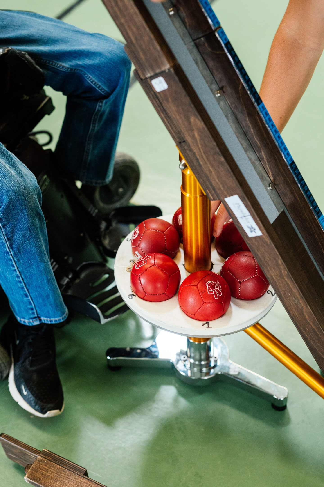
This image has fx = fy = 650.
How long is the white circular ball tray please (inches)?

9.4

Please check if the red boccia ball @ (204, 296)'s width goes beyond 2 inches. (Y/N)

Y

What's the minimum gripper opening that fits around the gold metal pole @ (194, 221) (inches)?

1.7

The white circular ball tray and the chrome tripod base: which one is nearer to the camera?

white circular ball tray

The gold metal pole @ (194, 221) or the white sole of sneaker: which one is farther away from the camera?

white sole of sneaker

